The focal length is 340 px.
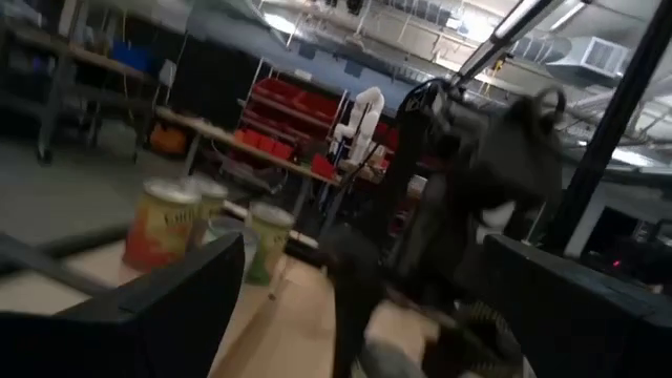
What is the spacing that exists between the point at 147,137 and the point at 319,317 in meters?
4.452

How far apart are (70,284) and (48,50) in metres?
3.884

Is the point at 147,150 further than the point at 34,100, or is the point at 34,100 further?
the point at 147,150

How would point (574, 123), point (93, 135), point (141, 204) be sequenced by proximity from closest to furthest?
point (141, 204), point (93, 135), point (574, 123)

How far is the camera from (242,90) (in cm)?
415.6

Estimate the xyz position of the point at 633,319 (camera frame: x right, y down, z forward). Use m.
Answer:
(0.053, 0.023, 0.060)

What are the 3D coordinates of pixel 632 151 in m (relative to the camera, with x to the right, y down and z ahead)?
(3.871, -0.531, 4.415)

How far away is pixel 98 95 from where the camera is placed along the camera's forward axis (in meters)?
3.418

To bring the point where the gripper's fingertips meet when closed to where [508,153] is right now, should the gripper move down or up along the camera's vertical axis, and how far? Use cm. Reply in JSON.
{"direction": "up", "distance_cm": 4.6}

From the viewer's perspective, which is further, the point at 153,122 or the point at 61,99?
the point at 153,122

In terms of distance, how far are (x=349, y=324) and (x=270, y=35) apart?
530.1cm

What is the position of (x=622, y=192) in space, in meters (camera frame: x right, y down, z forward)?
(3.864, 0.008, 4.571)

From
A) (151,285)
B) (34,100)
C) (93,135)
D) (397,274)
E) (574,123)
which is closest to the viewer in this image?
(151,285)

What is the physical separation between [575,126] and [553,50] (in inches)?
54.19

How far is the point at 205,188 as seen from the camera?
47.2 centimetres

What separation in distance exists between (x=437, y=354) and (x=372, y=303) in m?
0.083

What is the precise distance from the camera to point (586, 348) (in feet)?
0.229

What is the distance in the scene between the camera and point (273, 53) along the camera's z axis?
4.916 metres

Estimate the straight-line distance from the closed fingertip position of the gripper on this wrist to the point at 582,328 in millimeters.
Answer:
57

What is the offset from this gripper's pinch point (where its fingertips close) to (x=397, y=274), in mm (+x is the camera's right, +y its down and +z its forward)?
(37, 46, 159)

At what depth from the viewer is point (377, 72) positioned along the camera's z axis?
4944 millimetres

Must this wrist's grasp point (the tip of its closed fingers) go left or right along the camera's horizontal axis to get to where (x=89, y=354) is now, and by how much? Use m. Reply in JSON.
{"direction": "left", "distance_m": 0.044}

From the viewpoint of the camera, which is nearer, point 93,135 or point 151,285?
point 151,285

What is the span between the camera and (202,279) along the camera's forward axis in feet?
0.252

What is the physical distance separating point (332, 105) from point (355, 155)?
160.3 centimetres

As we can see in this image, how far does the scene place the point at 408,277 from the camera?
266 millimetres

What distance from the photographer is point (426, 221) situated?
11.00 inches
